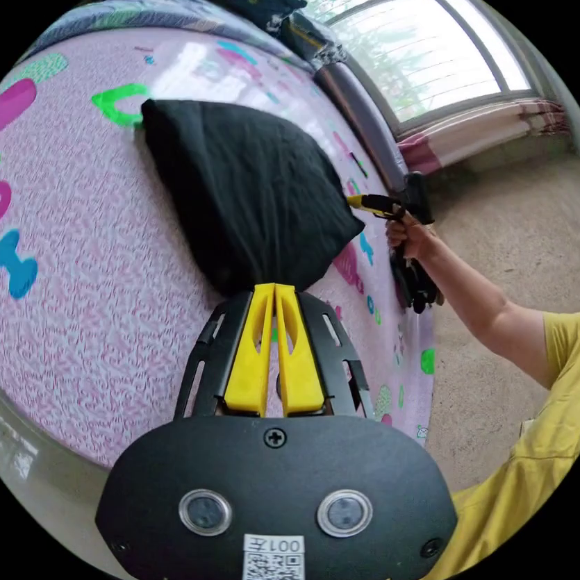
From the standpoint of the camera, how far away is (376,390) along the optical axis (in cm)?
40.0

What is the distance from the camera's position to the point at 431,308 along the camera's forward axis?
2.946 feet

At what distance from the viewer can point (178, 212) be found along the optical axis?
0.149m

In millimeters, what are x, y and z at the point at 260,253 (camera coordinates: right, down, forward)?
(-27, -33, 174)

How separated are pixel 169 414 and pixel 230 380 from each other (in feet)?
0.293

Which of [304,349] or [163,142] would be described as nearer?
[304,349]

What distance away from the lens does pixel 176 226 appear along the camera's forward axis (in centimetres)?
14.6

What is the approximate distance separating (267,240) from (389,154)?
141.2 centimetres

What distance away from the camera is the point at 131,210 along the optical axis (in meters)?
0.117

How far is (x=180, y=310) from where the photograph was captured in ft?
0.453

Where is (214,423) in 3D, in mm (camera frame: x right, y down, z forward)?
(-22, 40, 48)

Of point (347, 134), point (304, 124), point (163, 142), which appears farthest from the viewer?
point (347, 134)

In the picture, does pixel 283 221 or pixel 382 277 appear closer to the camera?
pixel 283 221

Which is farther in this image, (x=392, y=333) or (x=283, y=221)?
(x=392, y=333)

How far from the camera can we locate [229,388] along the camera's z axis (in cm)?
6.6

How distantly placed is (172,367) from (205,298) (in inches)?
2.49

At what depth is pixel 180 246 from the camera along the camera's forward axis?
147 mm

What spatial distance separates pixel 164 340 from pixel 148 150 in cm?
17.8

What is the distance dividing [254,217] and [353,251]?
1.010 ft

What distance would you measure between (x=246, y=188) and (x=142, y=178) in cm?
10.2

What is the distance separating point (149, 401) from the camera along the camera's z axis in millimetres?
98

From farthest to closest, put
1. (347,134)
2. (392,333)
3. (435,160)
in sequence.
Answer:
1. (435,160)
2. (347,134)
3. (392,333)

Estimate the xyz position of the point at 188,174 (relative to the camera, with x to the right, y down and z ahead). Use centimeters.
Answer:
(-8.7, -10.0, 13.7)
